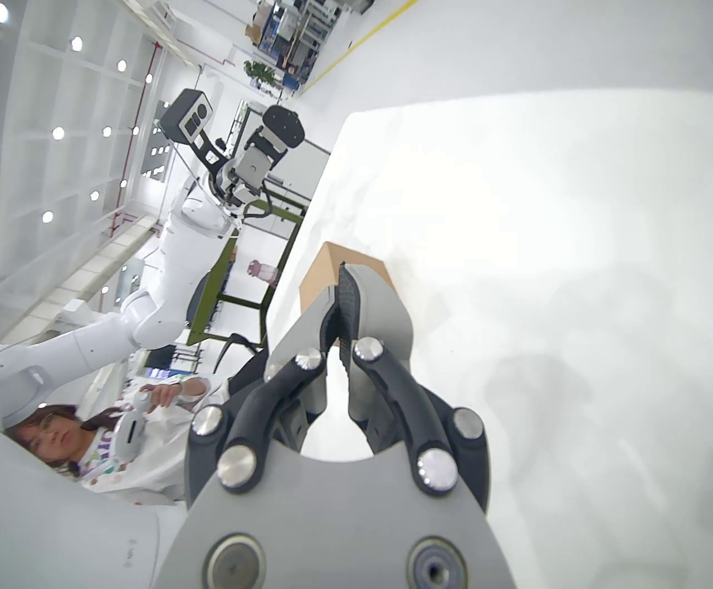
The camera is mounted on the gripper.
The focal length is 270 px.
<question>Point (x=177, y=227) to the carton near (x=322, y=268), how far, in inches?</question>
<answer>12.9 inches</answer>
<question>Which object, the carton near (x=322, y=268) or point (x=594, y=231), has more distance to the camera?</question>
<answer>the carton near (x=322, y=268)</answer>
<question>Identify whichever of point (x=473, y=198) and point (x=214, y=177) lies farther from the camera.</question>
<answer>point (x=214, y=177)</answer>
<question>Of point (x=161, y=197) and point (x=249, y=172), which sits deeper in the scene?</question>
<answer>point (x=161, y=197)</answer>
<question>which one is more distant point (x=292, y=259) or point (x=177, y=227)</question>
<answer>point (x=292, y=259)</answer>
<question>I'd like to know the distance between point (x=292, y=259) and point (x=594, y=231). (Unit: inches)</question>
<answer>24.5 inches</answer>
